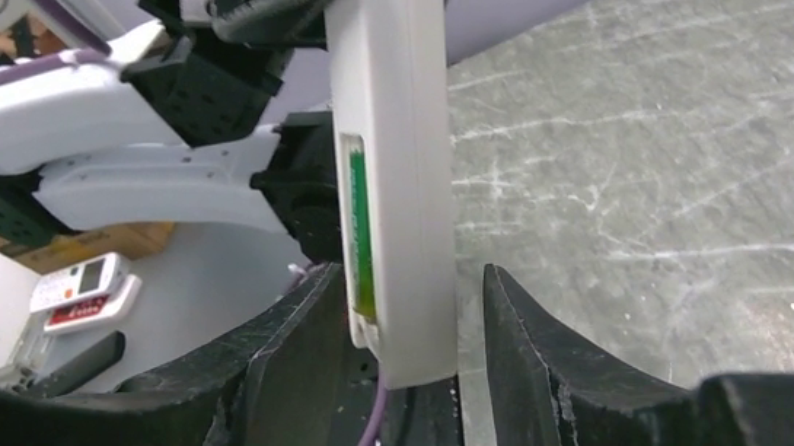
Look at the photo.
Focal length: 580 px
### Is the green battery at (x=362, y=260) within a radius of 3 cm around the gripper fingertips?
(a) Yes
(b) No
(a) Yes

